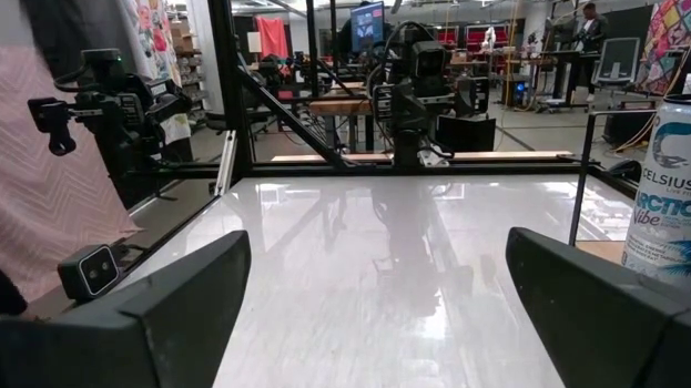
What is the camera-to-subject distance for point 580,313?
0.079 meters

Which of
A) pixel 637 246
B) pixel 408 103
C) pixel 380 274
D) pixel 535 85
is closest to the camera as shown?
pixel 637 246

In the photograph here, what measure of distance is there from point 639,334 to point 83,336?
91mm

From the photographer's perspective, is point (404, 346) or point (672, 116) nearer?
point (672, 116)

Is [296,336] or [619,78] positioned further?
[619,78]

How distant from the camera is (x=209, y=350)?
0.267 feet

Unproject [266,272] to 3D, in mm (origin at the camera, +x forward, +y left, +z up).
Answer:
(472, 103, -102)

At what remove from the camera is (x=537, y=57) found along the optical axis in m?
4.197

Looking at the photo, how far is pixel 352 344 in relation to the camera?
0.341 metres

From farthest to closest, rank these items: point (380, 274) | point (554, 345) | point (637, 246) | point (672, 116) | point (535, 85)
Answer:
point (535, 85) → point (380, 274) → point (637, 246) → point (672, 116) → point (554, 345)

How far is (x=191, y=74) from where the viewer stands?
12.561 feet

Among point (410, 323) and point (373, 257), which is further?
point (373, 257)

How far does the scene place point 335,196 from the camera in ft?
2.368

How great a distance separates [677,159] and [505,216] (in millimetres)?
330

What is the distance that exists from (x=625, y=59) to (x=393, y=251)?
433.5cm

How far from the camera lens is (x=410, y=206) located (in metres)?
0.652

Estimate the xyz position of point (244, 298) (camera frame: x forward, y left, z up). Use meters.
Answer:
(0.420, 0.118, -0.122)

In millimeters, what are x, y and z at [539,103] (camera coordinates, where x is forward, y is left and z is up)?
(4337, -2356, 1098)

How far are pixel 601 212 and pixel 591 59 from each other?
449.1 centimetres

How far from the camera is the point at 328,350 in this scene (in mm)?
333

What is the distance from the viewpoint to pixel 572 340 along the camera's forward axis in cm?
8.1

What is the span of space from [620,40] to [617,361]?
4688 millimetres

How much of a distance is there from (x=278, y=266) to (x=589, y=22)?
4858 millimetres
